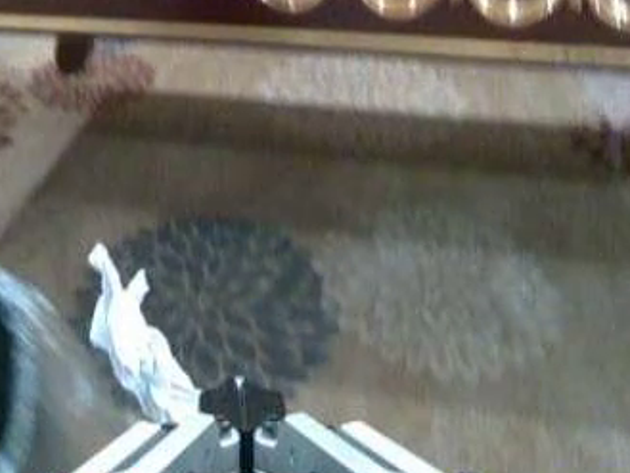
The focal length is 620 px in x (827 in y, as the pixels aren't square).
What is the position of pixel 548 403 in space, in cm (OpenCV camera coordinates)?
(26.3, 14.3, 77.7)

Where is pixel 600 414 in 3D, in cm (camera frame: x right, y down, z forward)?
(31.5, 15.0, 77.2)

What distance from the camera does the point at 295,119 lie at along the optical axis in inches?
49.91

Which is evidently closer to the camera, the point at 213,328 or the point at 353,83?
the point at 213,328

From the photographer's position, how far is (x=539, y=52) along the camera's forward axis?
650 millimetres

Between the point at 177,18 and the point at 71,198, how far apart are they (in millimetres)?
462

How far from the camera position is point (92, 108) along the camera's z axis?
126.3 centimetres

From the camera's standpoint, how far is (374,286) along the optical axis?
906 millimetres

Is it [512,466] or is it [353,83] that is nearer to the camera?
[512,466]

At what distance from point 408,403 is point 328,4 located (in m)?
0.35

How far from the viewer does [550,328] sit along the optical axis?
2.852 ft

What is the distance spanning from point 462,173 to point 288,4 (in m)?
0.58

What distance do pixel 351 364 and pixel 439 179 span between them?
16.58 inches

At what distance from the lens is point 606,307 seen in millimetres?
908

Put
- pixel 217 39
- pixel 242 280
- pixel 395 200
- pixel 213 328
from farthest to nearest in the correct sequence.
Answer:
pixel 395 200, pixel 242 280, pixel 213 328, pixel 217 39

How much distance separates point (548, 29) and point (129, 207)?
0.65 m

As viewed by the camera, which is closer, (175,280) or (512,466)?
(512,466)

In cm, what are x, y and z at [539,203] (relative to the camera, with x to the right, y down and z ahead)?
(35.8, -4.1, 109.1)

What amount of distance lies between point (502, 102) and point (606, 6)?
752 millimetres

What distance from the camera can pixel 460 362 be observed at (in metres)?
0.81

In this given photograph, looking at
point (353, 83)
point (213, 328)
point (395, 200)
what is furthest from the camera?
point (353, 83)

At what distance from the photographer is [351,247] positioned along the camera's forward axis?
38.12 inches

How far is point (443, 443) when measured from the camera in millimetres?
719
